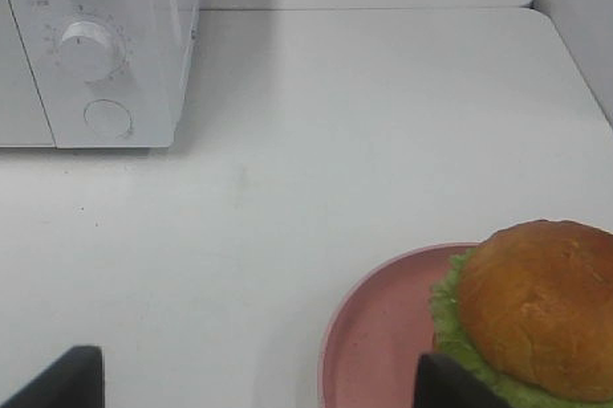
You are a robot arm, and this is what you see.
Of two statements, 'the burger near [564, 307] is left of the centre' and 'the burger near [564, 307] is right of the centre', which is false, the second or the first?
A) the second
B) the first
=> B
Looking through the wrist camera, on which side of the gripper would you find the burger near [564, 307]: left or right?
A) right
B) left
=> A
